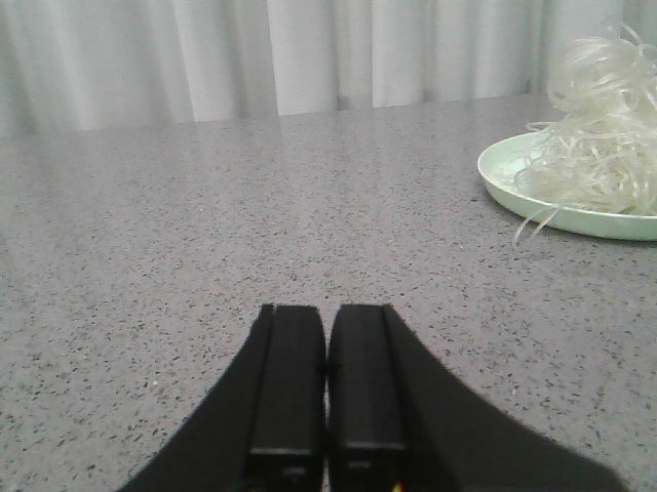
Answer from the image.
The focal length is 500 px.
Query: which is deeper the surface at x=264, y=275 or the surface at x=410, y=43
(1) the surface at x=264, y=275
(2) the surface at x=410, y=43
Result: (2)
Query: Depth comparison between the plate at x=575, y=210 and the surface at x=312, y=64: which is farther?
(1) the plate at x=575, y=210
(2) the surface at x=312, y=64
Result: (2)
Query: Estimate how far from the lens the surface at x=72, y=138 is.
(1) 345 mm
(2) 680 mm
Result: (2)
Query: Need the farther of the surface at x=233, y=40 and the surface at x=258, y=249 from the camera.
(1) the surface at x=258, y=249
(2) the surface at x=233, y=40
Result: (2)
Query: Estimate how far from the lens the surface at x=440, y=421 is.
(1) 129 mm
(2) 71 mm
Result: (2)
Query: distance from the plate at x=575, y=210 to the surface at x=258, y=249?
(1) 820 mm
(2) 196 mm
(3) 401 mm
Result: (2)
